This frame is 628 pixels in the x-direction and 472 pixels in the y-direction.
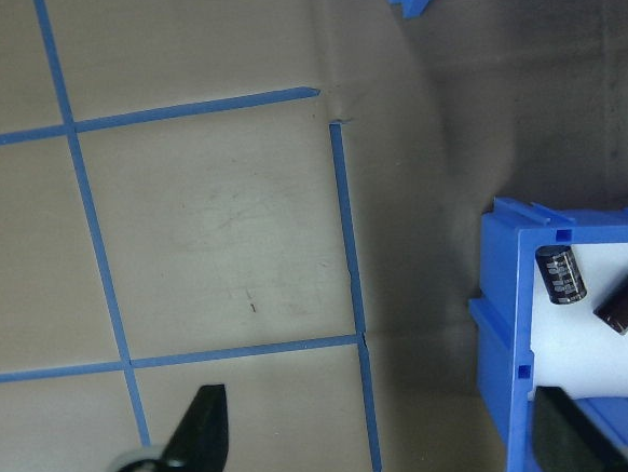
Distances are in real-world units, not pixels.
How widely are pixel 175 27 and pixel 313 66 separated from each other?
12.4cm

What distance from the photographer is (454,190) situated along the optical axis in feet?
1.477

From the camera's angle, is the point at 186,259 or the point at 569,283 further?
the point at 186,259

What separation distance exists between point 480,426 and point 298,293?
0.229m

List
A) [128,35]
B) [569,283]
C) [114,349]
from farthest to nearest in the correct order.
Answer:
[114,349], [128,35], [569,283]

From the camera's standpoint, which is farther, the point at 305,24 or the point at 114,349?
the point at 114,349

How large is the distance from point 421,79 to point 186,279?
0.286 m

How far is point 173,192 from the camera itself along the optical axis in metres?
0.469

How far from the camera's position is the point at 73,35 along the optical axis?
444mm

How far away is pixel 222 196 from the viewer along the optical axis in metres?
0.466

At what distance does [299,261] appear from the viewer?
47.5 centimetres

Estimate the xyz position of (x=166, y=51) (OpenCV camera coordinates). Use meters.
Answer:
(-0.129, -0.162, 0.441)

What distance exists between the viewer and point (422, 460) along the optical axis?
1.680ft

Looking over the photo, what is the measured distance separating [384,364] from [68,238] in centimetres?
33.0

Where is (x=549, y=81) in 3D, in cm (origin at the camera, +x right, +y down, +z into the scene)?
(20.3, -13.3, 42.4)

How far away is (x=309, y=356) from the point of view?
496mm

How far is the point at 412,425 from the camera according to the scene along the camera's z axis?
0.504 meters

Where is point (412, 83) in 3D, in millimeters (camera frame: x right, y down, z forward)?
(86, -133, 433)

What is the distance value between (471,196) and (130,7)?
0.342 metres

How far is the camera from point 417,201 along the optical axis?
45.5cm

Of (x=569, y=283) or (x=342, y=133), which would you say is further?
(x=342, y=133)

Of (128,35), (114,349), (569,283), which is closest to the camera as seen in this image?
(569,283)

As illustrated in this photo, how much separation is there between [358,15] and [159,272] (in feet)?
0.978
